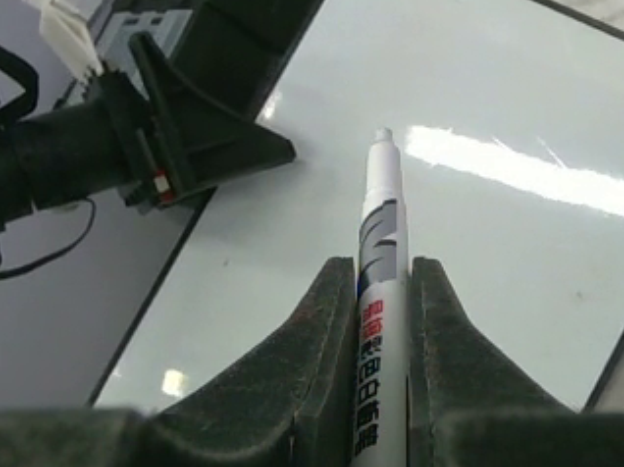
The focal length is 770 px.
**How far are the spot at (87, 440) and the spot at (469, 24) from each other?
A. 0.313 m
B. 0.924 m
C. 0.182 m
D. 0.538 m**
D.

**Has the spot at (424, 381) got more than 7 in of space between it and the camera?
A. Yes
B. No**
B.

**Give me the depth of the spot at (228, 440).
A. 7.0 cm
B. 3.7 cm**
A.

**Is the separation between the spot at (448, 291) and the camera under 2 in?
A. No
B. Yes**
A.

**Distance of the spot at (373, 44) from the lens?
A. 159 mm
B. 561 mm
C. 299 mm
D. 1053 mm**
B.

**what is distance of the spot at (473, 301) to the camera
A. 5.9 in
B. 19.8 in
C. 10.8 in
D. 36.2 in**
B.

